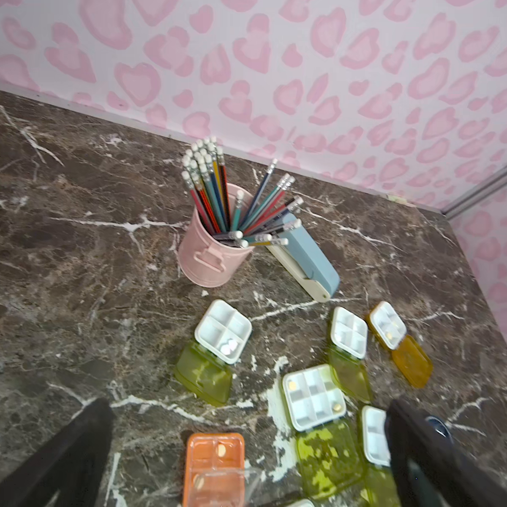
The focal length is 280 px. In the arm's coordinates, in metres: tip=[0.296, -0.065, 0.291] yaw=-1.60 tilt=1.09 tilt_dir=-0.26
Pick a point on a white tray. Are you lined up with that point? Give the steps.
White tray: at (224, 328)
Going straight down, the gripper lands at: (145, 437)
Offset right in the image ≈ 0.081 m
Offset up in the image ≈ 0.119 m
Image right, in the arm's axes = (cos(yaw), sin(yaw)) = (cos(-1.60), sin(-1.60)) = (-0.029, -1.000)
Image up, in the arm's axes = (-sin(yaw), cos(yaw)) = (1.000, -0.029)
Move = offset right · image right + offset up · image up = 0.081 · (-0.029, -1.000) + 0.119 · (1.000, -0.029) = (0.117, -0.084) m
Goal = tip + move = (0.296, -0.065) + (0.117, -0.084) = (0.413, -0.149) m
Length of the move = √(0.117² + (-0.084)²) = 0.144 m
Lined up (within 0.02 m)? 0.144 ≥ 0.02, so no
